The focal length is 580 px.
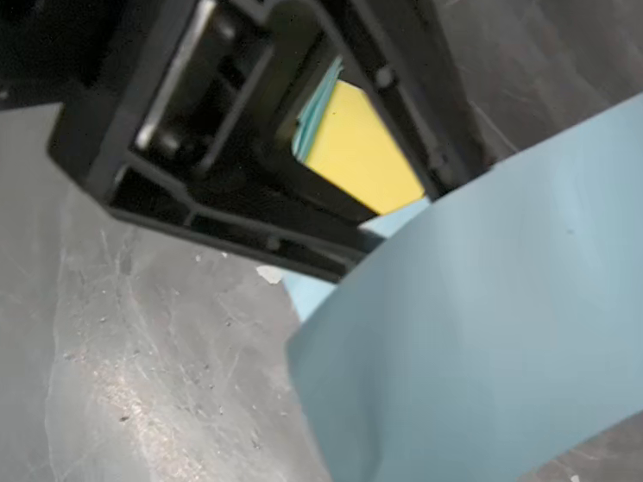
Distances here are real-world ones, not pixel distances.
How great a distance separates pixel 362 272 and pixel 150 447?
0.224 meters

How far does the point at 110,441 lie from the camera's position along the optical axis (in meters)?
0.296

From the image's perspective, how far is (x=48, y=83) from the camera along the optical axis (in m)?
0.102

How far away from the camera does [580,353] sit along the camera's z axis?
0.099m

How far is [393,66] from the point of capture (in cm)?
9.6

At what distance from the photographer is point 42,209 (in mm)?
329

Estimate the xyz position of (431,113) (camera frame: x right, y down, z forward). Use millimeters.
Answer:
(19, -19, 97)

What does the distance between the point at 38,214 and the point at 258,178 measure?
0.805 ft

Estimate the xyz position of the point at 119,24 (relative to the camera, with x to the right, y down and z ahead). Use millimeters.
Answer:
(-31, -31, 100)

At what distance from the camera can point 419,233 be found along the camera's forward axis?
102 mm

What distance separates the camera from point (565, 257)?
10.1 centimetres

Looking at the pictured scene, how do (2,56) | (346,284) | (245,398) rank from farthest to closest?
(245,398) > (346,284) > (2,56)

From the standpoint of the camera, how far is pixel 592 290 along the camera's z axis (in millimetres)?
101

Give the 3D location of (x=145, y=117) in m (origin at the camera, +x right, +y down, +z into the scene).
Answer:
(-0.028, -0.018, 0.102)

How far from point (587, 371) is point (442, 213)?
0.038 metres

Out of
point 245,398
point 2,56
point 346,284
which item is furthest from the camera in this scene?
point 245,398

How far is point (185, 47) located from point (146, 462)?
243mm

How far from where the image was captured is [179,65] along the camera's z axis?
97mm

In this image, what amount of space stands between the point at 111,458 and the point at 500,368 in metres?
0.248

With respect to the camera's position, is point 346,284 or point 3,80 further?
point 346,284

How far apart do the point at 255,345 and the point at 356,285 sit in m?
0.193

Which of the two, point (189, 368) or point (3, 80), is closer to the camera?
point (3, 80)
